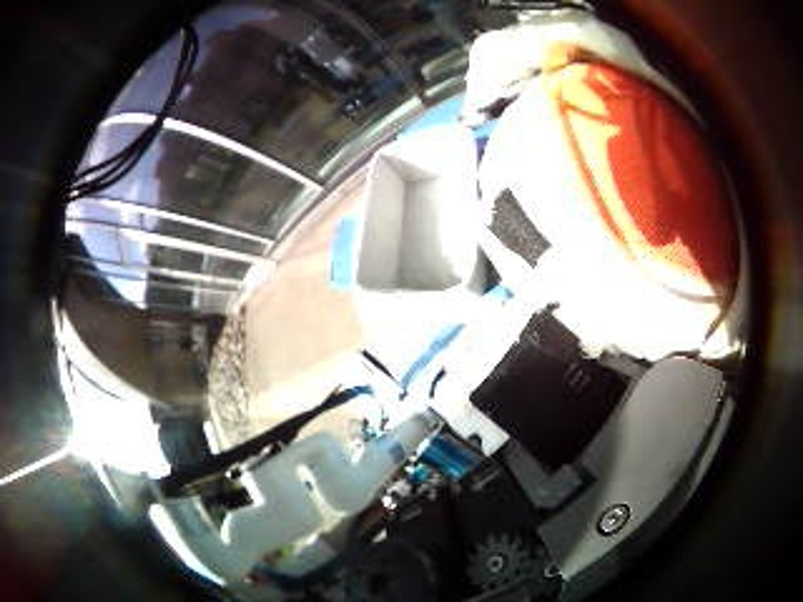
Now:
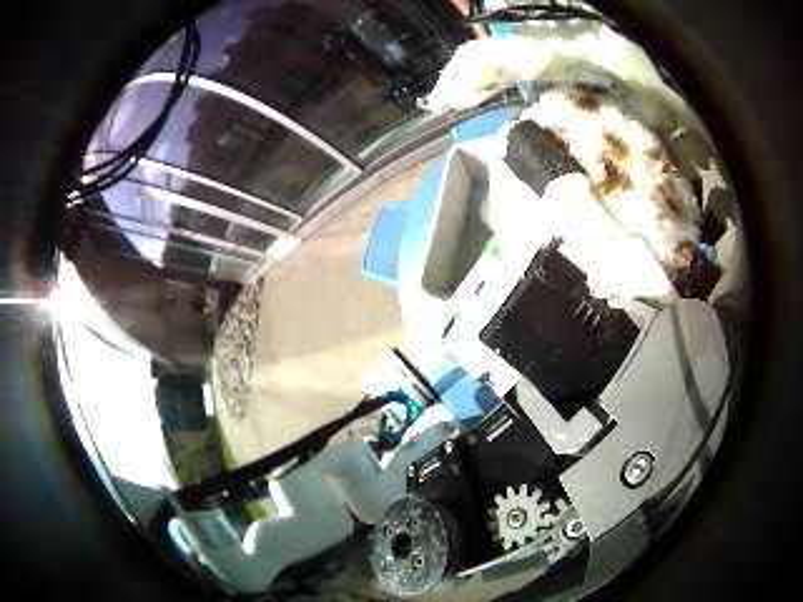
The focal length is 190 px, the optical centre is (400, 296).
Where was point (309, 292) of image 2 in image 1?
[290, 313]
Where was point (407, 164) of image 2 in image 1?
[364, 176]
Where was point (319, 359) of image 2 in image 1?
[308, 379]
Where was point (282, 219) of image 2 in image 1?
[254, 245]
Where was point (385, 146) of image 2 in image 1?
[342, 161]
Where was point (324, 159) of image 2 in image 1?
[287, 181]
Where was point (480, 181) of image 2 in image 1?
[412, 181]
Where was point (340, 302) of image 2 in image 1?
[319, 318]
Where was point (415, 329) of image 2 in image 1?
[372, 327]
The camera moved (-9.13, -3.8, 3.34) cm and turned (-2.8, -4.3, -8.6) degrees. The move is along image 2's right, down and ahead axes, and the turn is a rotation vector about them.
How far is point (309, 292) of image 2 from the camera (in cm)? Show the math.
Same point in image 1: (290, 313)
Lens distortion: too large to triangulate
Estimated depth ~ 224.5 cm
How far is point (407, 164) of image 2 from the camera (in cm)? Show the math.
Same point in image 1: (364, 176)
Lens distortion: too large to triangulate
Estimated depth ~ 156.9 cm
